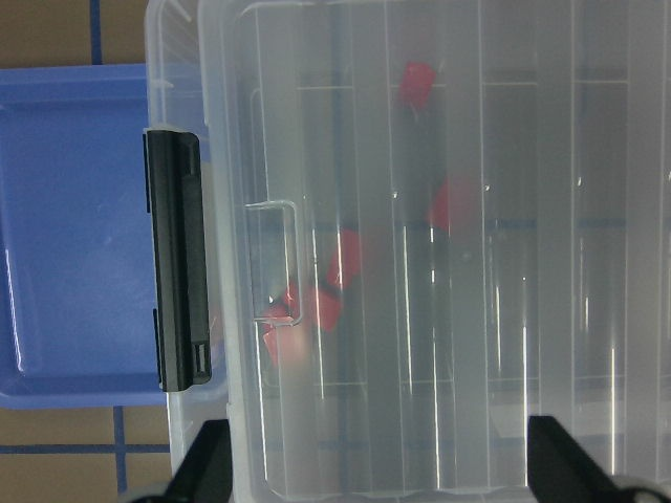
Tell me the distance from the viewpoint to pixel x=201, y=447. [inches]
5.0 inches
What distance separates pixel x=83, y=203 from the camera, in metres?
0.499 metres
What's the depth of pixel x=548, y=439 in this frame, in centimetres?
12.9 centimetres
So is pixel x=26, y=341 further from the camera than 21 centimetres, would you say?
yes
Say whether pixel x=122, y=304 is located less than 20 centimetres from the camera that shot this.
no
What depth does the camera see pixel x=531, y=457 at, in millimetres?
143 millimetres
